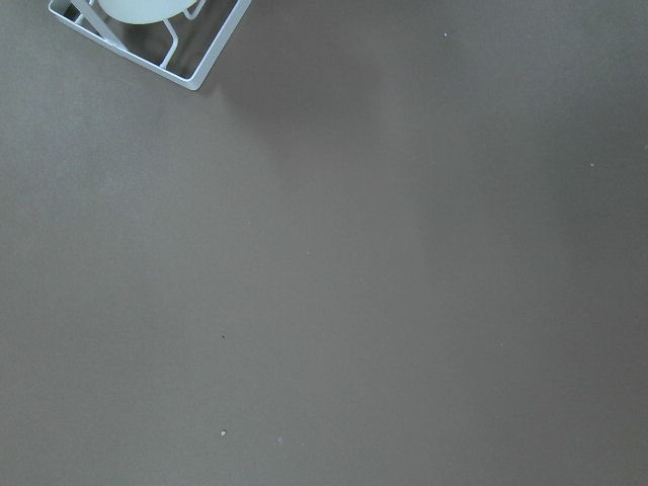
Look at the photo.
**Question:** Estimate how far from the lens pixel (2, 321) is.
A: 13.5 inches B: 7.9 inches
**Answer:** A

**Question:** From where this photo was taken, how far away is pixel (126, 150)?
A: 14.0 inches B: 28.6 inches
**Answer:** A

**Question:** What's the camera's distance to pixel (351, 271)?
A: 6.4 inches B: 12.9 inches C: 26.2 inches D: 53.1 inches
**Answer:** B

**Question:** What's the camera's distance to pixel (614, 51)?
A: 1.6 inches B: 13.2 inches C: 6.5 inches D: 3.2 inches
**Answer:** B

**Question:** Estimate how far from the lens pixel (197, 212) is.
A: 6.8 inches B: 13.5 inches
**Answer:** B

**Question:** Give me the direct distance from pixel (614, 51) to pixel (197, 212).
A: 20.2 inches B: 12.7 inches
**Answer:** B

